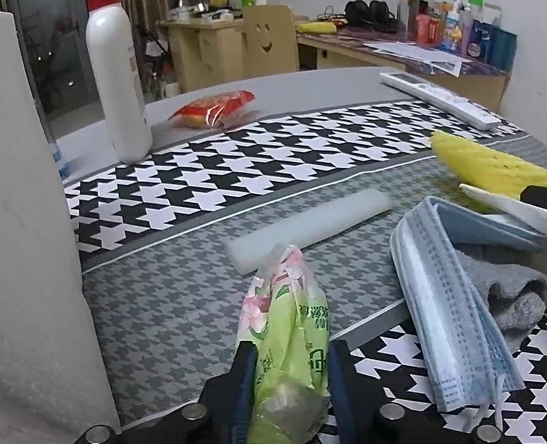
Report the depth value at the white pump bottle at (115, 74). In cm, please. Its depth is about 22 cm.
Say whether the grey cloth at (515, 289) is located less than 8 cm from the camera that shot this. No
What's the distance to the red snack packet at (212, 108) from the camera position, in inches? The red snack packet at (212, 108) sits about 12 in away.
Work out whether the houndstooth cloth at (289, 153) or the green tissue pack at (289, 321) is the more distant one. Looks like the houndstooth cloth.
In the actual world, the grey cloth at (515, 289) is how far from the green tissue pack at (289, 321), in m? It comes to 0.10 m.
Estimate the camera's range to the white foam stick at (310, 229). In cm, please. Approximately 18 cm.
